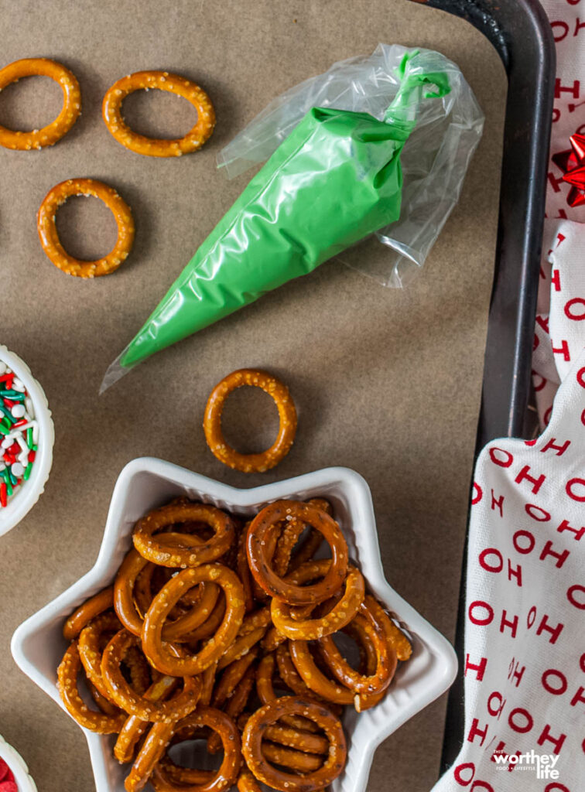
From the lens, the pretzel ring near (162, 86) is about 38.7cm away.
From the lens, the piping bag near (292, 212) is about 36.6cm away.
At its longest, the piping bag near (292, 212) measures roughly 15.9cm.
